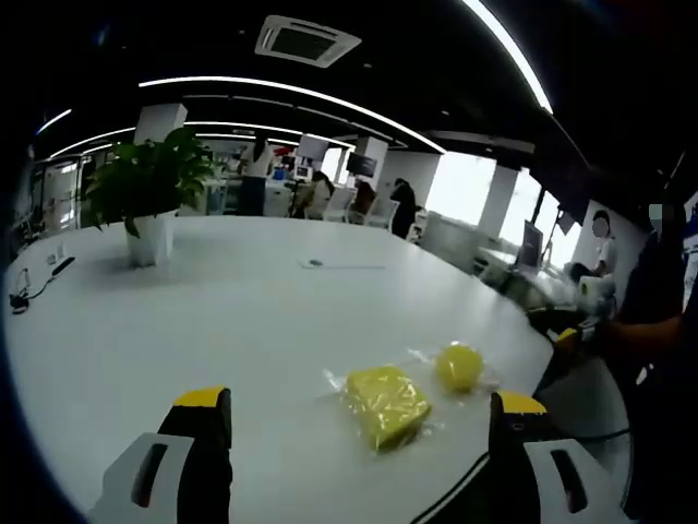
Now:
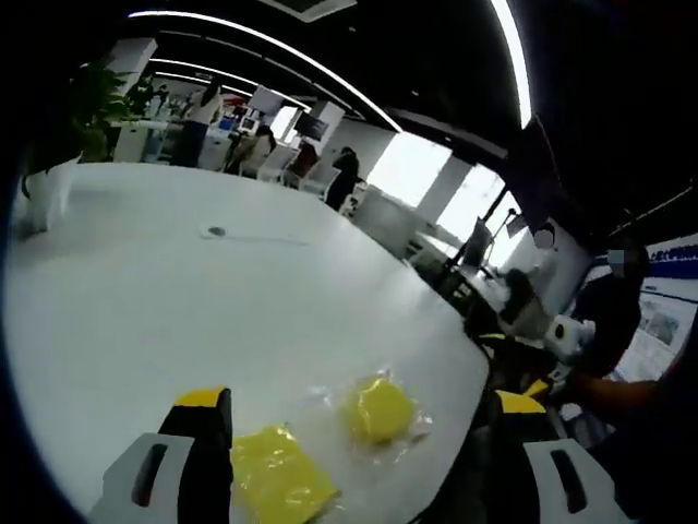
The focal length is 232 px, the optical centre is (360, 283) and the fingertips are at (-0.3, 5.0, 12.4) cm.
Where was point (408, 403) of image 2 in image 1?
[478, 358]
